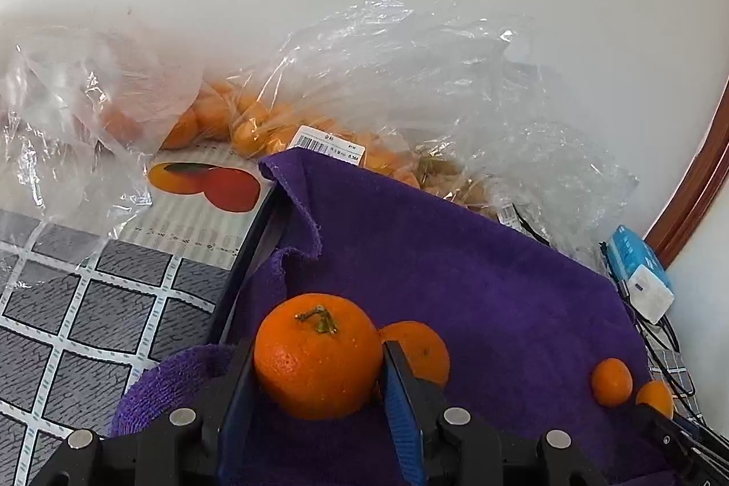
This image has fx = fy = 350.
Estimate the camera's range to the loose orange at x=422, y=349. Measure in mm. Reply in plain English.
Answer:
Along the camera's viewing axis, the loose orange at x=422, y=349 is 146 millimeters out.
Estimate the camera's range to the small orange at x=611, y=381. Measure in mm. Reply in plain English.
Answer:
Along the camera's viewing axis, the small orange at x=611, y=381 is 180 millimeters out.
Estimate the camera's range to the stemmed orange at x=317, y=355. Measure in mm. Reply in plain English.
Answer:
Along the camera's viewing axis, the stemmed orange at x=317, y=355 is 95 millimeters out.
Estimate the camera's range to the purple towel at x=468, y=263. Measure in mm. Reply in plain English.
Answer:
Along the camera's viewing axis, the purple towel at x=468, y=263 is 253 millimeters out.
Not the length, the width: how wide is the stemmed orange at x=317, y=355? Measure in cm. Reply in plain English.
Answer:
The breadth of the stemmed orange at x=317, y=355 is about 3.9 centimeters.
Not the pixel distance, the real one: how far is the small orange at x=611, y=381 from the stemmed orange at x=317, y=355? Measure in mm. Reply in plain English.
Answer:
The small orange at x=611, y=381 and the stemmed orange at x=317, y=355 sit about 239 millimeters from each other.
